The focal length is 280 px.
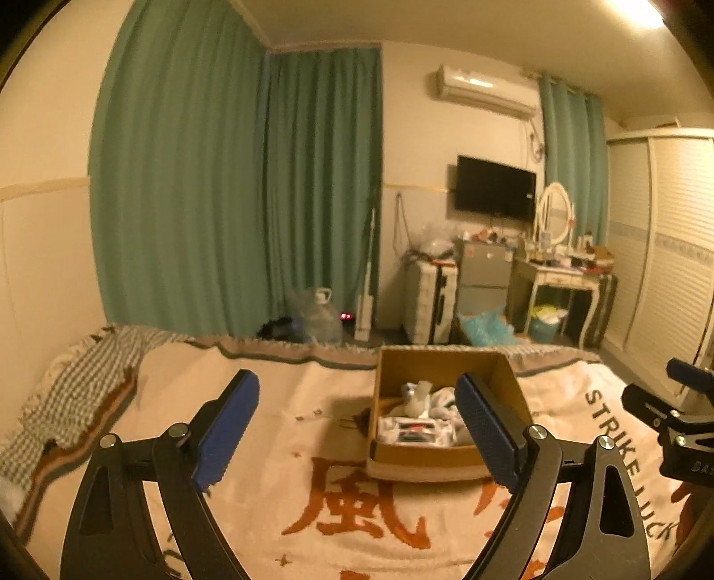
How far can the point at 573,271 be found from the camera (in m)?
1.613

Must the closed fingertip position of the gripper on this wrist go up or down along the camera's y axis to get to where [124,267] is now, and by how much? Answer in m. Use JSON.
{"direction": "up", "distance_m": 0.150}

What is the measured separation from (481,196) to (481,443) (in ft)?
7.092

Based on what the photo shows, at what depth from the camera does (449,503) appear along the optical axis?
11.13 inches

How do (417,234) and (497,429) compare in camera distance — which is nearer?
(497,429)

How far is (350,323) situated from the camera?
7.594 ft

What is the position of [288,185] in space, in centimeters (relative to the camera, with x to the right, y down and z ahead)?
(-50.8, -89.7, 199.0)

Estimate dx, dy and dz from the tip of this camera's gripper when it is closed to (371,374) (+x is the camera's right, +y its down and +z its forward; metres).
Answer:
(0.036, 0.117, 0.418)

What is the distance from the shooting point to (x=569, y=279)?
1.606 meters

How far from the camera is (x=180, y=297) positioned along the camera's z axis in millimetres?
1085

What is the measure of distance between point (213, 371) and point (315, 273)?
1.732 meters

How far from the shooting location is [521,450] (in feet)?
0.215

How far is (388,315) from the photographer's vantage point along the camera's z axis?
2.247 metres

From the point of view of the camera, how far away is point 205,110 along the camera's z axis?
1.017 metres

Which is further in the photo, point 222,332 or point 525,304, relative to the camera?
point 525,304

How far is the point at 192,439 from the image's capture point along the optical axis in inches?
2.68

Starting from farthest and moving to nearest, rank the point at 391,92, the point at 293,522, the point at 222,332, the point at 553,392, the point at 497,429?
1. the point at 391,92
2. the point at 222,332
3. the point at 553,392
4. the point at 293,522
5. the point at 497,429

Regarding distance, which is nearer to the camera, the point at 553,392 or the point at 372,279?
the point at 553,392

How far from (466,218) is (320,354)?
5.980 ft

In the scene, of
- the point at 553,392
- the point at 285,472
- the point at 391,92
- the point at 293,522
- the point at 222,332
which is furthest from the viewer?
the point at 391,92

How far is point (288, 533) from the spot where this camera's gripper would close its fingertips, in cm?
29.2

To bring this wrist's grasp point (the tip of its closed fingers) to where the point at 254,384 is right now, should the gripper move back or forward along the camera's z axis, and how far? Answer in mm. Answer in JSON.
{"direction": "back", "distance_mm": 20}

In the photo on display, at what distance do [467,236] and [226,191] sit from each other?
158.7 centimetres

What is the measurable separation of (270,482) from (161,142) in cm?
122.8

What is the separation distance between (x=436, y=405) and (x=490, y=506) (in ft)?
0.623

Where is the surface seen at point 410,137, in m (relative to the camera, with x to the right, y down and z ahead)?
(0.432, -1.248, 1.815)

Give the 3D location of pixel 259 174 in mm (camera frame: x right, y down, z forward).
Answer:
(-717, -963, 1865)
